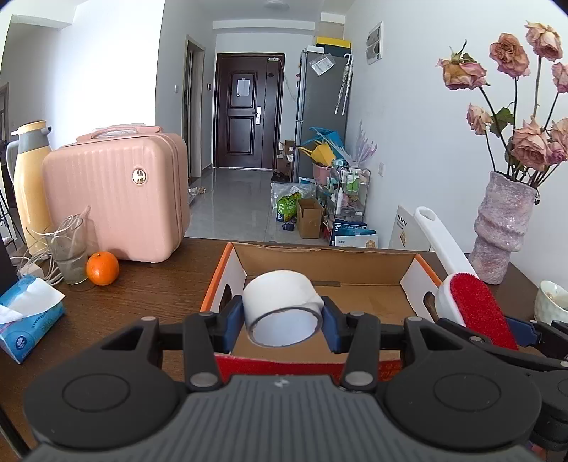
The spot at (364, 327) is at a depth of 9.0 cm.
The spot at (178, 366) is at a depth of 28.0 cm.
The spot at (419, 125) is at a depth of 120.8 cm.
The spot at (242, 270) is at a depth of 44.6 cm.
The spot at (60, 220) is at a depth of 39.9 cm.
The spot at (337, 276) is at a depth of 45.7 cm.
